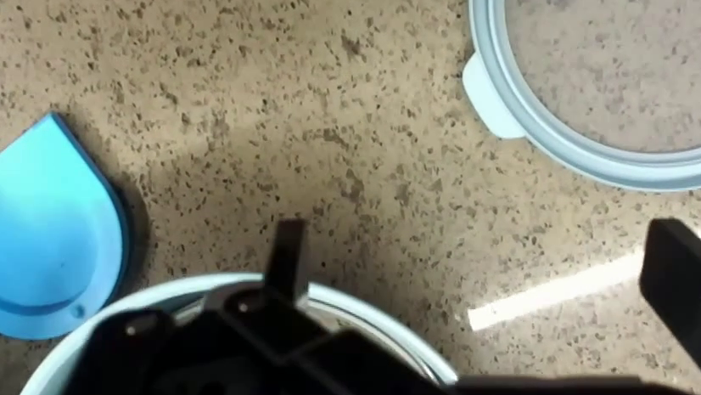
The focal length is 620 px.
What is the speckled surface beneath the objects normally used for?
A surface of this kind is normally used for placing and working with items.

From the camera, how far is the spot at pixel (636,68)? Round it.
Around 31 centimetres.

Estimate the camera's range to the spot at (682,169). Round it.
Its depth is about 31 centimetres.

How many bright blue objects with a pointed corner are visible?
One bright blue object.

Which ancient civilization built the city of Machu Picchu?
Machu Picchu was built by the Inca civilization in the fifteenth century.

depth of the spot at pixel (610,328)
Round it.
Looks like 32 centimetres.

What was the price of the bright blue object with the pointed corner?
The price of the bright blue object cannot be determined from the photo.

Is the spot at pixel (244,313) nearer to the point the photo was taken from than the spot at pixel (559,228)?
yes

